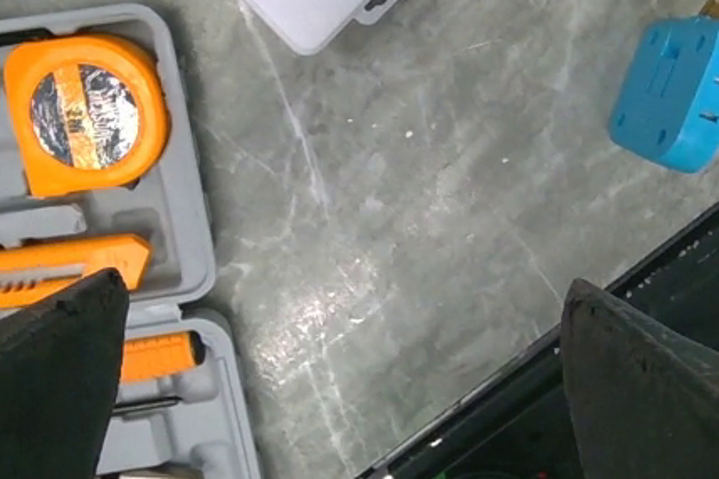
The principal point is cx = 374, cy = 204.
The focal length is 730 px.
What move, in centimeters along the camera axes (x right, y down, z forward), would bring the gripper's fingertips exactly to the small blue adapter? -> 12.3, -7.1, 11.4
